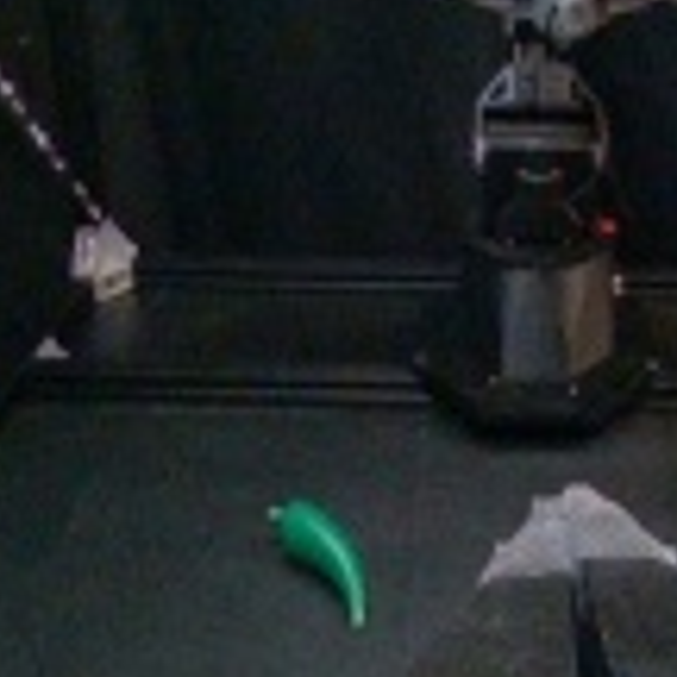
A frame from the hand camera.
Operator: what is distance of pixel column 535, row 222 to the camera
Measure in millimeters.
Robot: ~780 mm
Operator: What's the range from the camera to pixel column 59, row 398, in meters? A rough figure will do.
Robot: ~0.93 m
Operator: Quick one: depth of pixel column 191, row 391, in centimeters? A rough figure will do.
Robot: ~90 cm
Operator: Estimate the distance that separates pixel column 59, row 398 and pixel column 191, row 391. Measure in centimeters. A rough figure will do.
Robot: ~12 cm
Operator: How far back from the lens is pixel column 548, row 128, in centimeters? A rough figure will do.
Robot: ~76 cm
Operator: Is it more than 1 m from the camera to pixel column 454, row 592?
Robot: no
